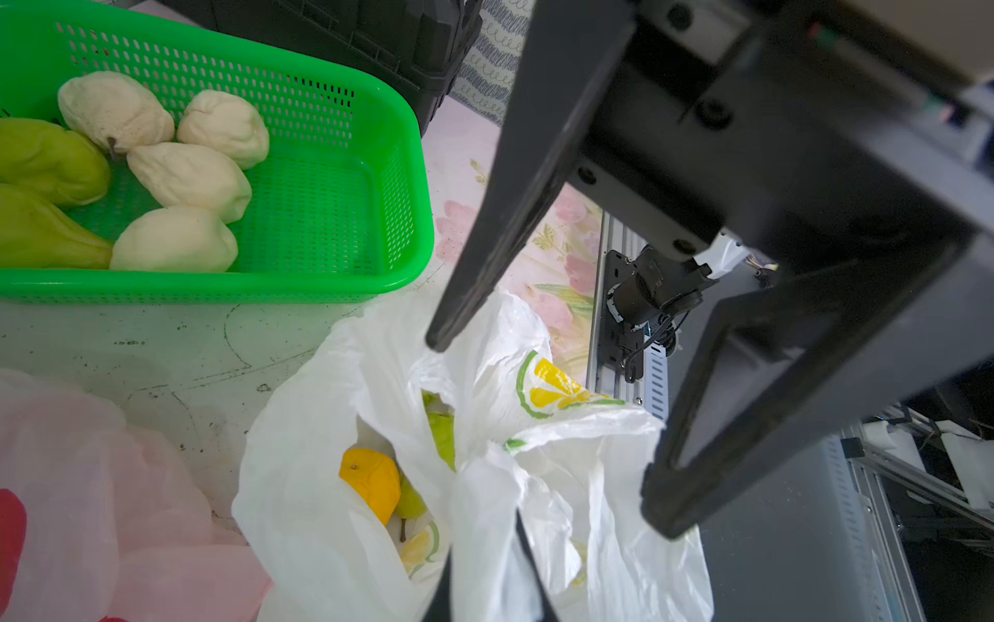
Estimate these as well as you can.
(1) Out of the green basket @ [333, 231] and the pink plastic bag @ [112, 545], which is closer to the end effector?
A: the green basket
B: the pink plastic bag
Solution: B
